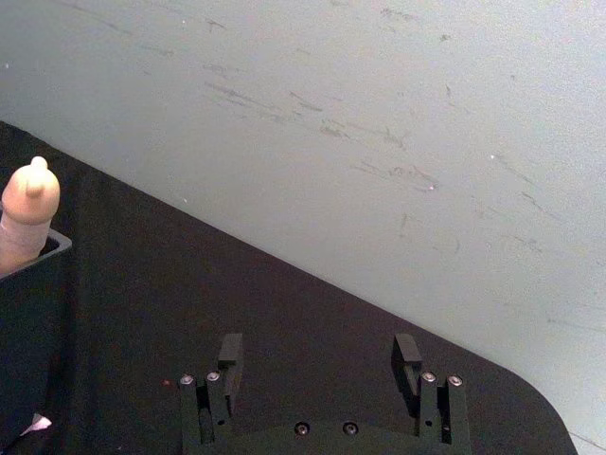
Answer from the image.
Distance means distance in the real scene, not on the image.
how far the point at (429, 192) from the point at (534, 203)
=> 9.9 centimeters.
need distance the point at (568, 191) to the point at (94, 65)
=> 53.4 centimeters.
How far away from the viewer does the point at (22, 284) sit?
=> 14.6 centimeters.
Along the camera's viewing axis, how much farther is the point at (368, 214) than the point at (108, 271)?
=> 7.8 centimeters.
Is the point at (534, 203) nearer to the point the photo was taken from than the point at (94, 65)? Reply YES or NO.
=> YES.
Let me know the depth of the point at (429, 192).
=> 38.7 centimeters.
